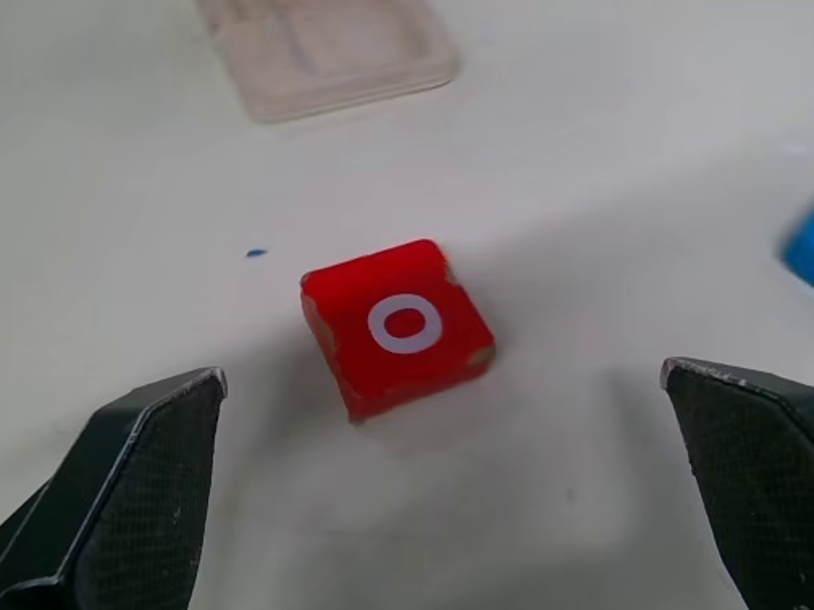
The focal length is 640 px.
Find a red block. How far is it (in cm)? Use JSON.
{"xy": [401, 334], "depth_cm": 12.4}
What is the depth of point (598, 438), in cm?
12.1
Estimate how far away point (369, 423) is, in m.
0.122
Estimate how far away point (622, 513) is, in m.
0.113
